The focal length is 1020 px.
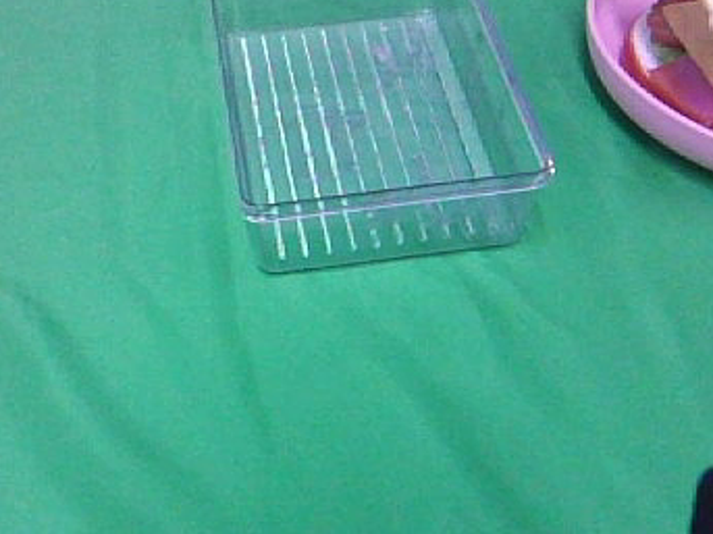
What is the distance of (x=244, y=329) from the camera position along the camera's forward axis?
43.6 centimetres

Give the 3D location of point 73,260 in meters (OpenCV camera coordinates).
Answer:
(-0.128, -0.003, 0.458)

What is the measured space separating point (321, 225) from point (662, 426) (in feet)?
0.52

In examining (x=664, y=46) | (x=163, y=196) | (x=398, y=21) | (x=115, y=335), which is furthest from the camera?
(x=398, y=21)

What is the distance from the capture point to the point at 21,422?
0.40 metres

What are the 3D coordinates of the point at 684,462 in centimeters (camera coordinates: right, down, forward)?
(12.4, 7.4, 40.3)

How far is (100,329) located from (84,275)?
32 mm

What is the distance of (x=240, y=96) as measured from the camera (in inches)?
20.98

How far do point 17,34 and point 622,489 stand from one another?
39.4cm

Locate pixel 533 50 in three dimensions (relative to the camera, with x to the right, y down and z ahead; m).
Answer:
(0.094, -0.115, 0.559)

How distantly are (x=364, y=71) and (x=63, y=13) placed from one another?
17.7 cm

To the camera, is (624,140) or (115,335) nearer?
(115,335)

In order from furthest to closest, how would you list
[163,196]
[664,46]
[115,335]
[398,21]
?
1. [398,21]
2. [664,46]
3. [163,196]
4. [115,335]

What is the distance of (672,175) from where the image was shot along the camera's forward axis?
0.50 metres

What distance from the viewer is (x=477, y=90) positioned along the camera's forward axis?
1.701 ft

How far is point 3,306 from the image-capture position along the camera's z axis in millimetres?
441

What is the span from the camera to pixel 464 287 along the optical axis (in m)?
0.46

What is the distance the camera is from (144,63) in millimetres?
547

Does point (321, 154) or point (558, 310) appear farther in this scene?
point (321, 154)

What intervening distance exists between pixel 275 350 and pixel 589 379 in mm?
129

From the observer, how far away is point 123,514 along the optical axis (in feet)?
1.25

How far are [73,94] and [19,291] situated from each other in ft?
0.43

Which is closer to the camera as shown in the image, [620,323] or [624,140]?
[620,323]
